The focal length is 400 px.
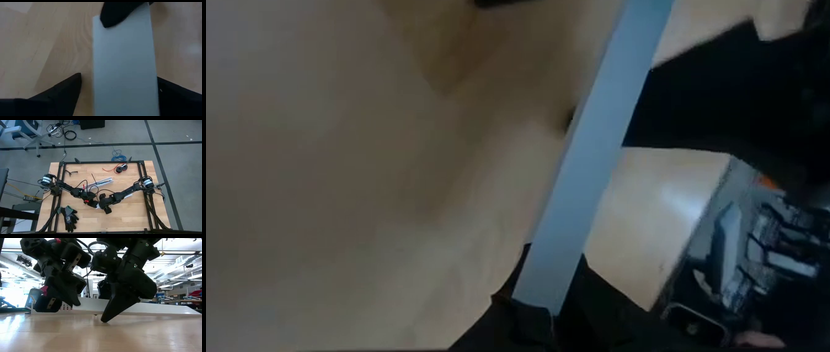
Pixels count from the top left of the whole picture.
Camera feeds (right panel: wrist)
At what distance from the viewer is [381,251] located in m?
0.104

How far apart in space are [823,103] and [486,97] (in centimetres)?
10.4

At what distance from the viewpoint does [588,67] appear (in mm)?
154

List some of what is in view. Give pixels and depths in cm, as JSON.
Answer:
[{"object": "pale flat strip", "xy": [593, 157], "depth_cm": 8.0}]

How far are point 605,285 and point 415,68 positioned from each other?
68mm

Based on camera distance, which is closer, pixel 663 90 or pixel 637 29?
pixel 637 29

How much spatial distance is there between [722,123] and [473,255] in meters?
0.092

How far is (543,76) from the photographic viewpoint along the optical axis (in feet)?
0.446

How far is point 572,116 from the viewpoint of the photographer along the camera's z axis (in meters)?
0.154

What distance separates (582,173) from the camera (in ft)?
0.263

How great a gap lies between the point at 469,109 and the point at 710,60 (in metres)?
0.083

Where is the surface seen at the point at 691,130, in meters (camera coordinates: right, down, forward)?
(0.057, -0.015, 0.131)

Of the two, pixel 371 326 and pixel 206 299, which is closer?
pixel 206 299

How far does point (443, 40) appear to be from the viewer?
4.07 inches

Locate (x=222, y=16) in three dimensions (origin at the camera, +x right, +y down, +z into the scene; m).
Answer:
(-0.051, -0.027, 0.069)

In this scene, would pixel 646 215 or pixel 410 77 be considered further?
pixel 646 215

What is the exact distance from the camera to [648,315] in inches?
2.68

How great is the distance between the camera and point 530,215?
150 millimetres
